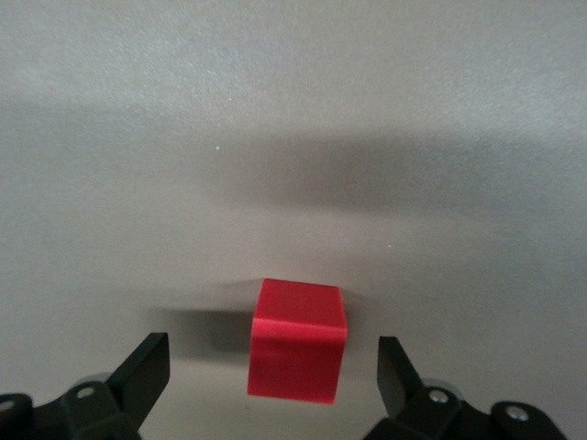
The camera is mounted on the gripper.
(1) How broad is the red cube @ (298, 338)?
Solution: 3.3 cm
